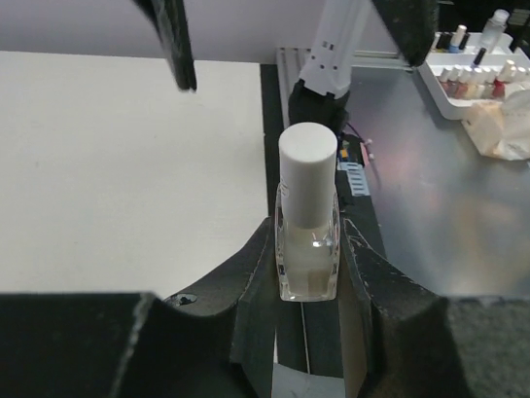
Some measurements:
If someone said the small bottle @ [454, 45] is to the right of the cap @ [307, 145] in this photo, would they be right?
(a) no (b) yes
(b) yes
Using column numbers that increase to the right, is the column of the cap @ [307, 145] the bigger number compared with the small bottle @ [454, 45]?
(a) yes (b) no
(b) no
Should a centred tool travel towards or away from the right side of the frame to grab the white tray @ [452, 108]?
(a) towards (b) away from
(a) towards
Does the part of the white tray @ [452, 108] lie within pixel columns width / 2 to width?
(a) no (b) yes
(b) yes
